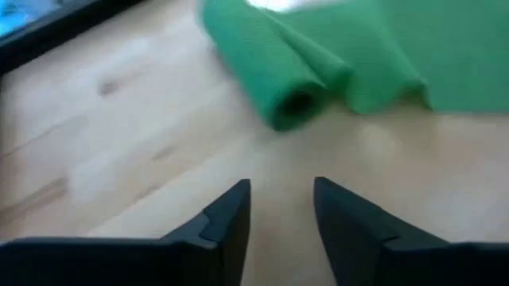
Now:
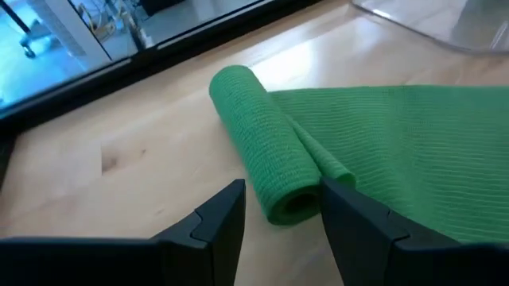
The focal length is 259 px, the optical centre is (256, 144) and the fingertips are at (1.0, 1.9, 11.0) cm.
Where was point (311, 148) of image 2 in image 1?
[303, 48]
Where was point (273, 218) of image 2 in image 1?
[272, 123]
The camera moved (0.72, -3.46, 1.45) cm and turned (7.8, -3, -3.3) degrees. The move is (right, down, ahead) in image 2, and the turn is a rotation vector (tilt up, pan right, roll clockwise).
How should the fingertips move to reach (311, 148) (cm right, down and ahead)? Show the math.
Same point in image 1: (303, 48)
Lens distortion: small
Corrected for the turn = (303, 48) rotated by (-7.8, 3, 3.3) degrees = (319, 89)
Shift in y = 89 - 148 = -59 px
Pixels from centre = 89 - 144 = -55 px
Depth = (focal length * move down - pixels from centre * move ahead) / shift = (259 * (-3.46) - (-55) * 1.45) / (-59) = (-896.14 - (-79.75)) / (-59) = -816.39 / (-59) = 13.8 cm
Right of the camera = (x - centre x) * depth / focal length = (311 - 256) * 13.8 / 259 = 2.9 cm
Down from the camera = (y - centre y) * depth / focal length = (148 - 144) * 13.8 / 259 = 0.2 cm
From the fingertips = (right, down, depth) - fingertips = (2.9, 0.2, 13.8) - (1.0, 1.9, 11.0) = (1.9, -1.7, 2.8) cm
Between the fingers? no
